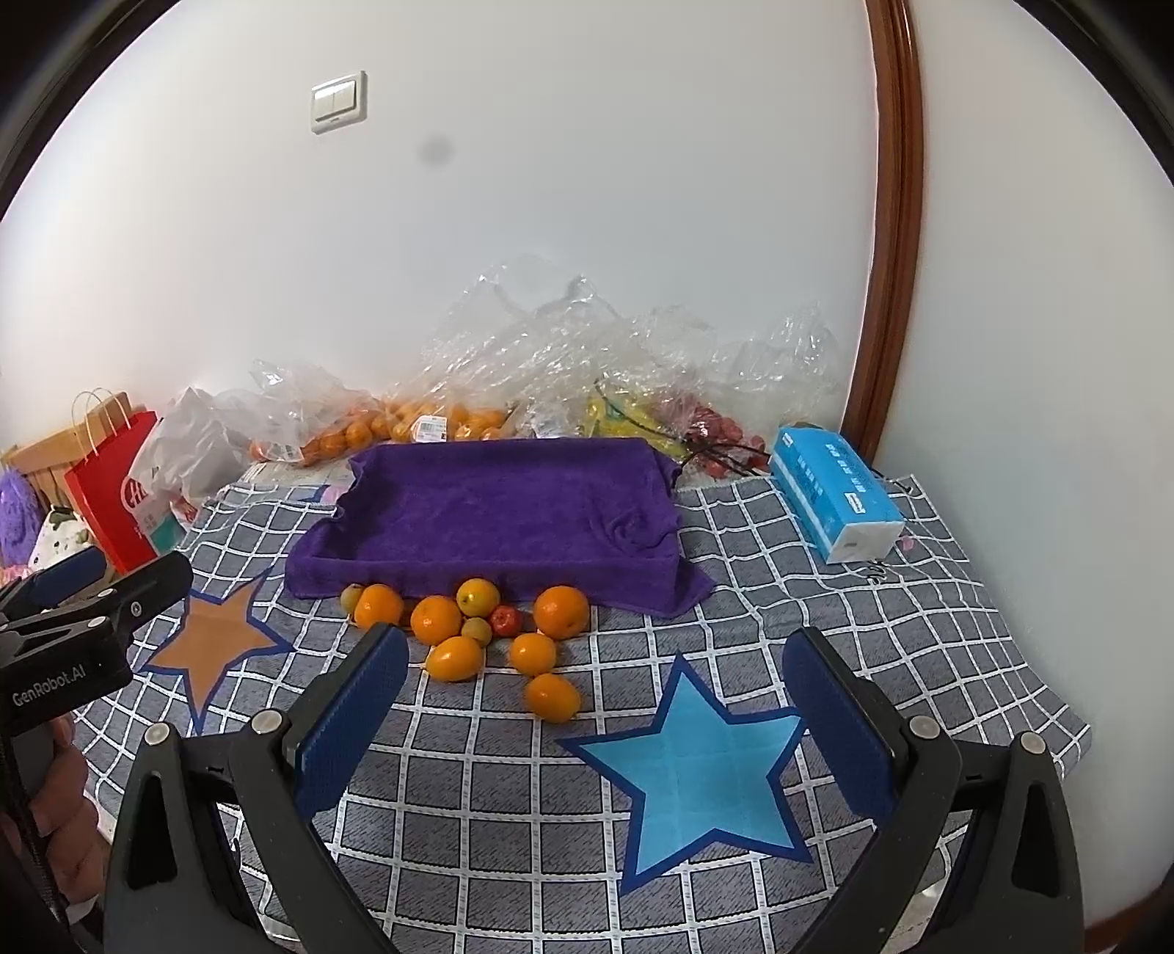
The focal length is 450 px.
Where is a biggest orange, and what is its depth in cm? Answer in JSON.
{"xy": [560, 607], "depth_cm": 32.2}
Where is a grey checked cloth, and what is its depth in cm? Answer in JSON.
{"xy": [478, 839], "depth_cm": 20.4}
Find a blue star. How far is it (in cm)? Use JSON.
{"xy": [703, 770], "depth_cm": 24.3}
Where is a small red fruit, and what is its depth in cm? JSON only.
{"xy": [503, 621], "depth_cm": 33.0}
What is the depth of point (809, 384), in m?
0.616
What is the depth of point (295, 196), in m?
0.428
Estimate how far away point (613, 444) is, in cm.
51.2
